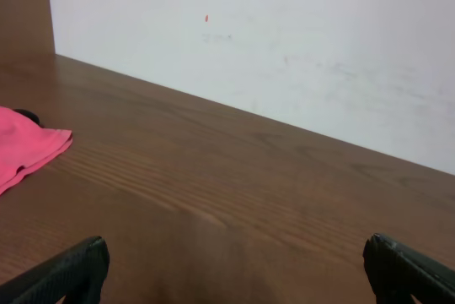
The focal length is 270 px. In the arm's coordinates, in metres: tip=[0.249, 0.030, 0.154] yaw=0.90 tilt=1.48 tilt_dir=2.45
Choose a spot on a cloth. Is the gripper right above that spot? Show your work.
Cloth: pixel (11, 147)
Spot straight below the gripper: below the picture
Offset right in the picture: about -0.253 m
Offset up in the picture: about 0.230 m
Picture right, in the arm's axes = (cos(yaw), sin(yaw)) = (cos(0.90), sin(0.90)) = (0.622, 0.783)
Picture up, in the arm's axes = (-sin(yaw), cos(yaw)) = (-0.783, 0.622)
Move = offset right * picture right + offset up * picture up = -0.253 * (0.622, 0.783) + 0.230 * (-0.783, 0.622) = (-0.337, -0.055) m
Target = tip + move = (0.249, 0.030) + (-0.337, -0.055) = (-0.088, -0.025) m
Distance to move = sqrt((-0.337)^2 + (-0.055)^2) = 0.341 m
Lined up (within 0.02 m)? 0.341 >= 0.02, so no
